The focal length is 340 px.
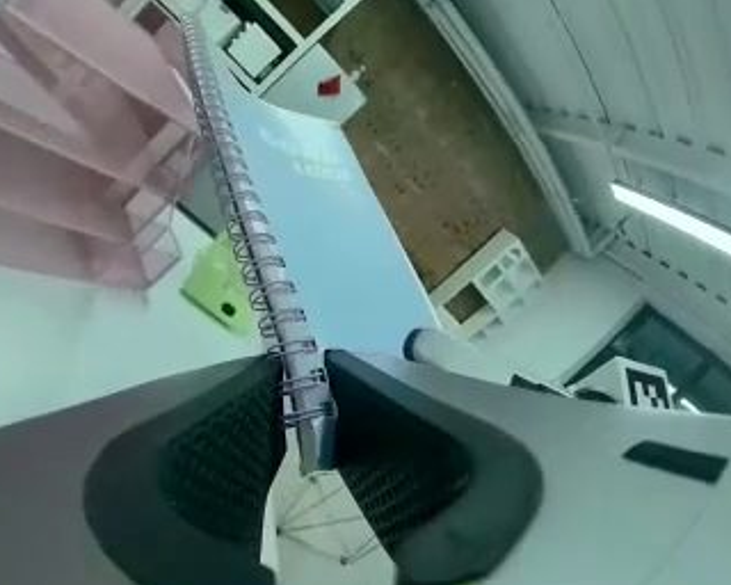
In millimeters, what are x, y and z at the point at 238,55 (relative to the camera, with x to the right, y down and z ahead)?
(-746, -1405, 1651)

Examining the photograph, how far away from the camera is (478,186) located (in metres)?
3.337

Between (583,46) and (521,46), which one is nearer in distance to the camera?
(583,46)

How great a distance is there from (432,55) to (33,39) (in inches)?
122.05

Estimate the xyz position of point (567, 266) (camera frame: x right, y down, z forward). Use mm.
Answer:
(2485, -205, 4144)

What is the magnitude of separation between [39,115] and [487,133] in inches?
137.31

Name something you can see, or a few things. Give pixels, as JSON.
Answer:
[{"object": "spiral notebook", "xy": [247, 209]}]

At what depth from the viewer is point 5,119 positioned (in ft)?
0.476

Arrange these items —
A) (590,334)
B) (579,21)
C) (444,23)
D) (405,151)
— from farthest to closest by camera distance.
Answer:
1. (590,334)
2. (405,151)
3. (444,23)
4. (579,21)

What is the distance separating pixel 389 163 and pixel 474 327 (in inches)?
86.72

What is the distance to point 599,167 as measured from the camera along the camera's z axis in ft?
9.635

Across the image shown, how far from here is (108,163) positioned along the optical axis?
24.4 centimetres

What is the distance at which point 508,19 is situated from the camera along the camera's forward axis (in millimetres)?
2121

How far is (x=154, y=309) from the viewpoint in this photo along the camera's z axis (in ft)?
1.413

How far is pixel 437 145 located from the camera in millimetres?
2975

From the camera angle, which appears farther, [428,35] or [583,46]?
[428,35]

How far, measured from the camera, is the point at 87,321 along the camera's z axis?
12.75 inches

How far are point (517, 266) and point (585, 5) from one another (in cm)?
259.8
